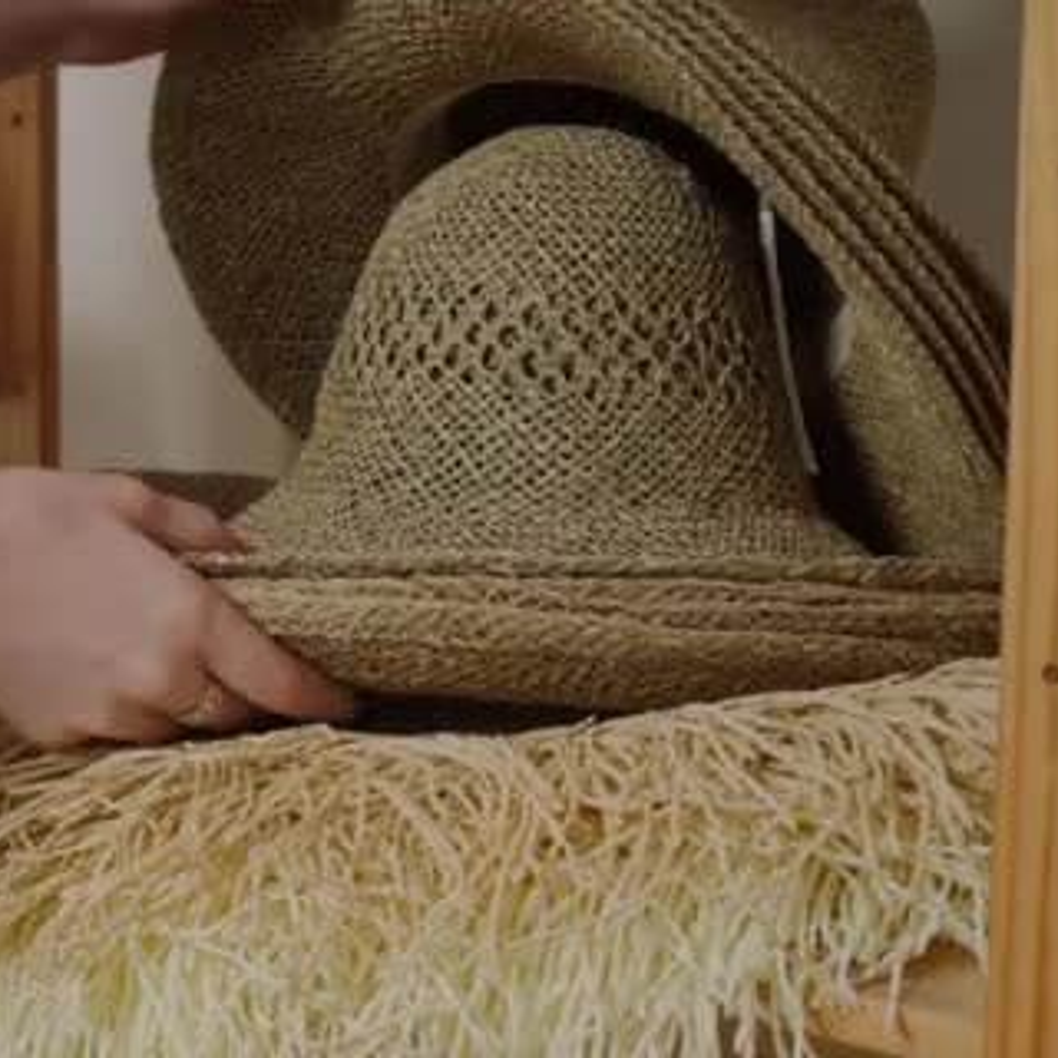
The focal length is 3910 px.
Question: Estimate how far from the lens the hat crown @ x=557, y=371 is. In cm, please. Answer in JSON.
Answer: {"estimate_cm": 143}

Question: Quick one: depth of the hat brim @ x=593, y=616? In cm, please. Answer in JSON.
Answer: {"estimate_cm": 130}

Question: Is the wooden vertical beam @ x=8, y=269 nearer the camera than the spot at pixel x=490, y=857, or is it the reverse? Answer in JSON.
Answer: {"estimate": "spot at pixel x=490, y=857"}

